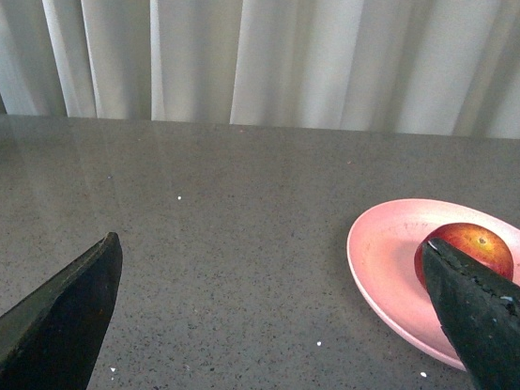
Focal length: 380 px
Question: to reach the plate at (x=385, y=263) the gripper should move how much each direction in its frame
Options: left by 6.3 inches, then up by 9.0 inches, then forward by 9.1 inches | right by 6.3 inches, then up by 9.0 inches, then forward by 9.1 inches | left by 6.3 inches, then down by 9.0 inches, then forward by 9.1 inches | right by 6.3 inches, then down by 9.0 inches, then forward by 9.1 inches
Answer: right by 6.3 inches, then down by 9.0 inches, then forward by 9.1 inches

Question: how far left or right do the fingers have to go to be in line with the apple at (x=474, y=241)
Options: right by 8.4 inches | left by 8.4 inches
Answer: right by 8.4 inches

Question: Advance the TCP 10 inches along its approach direction: would it remain short of the apple at (x=474, y=241)?
Options: No | Yes
Answer: No

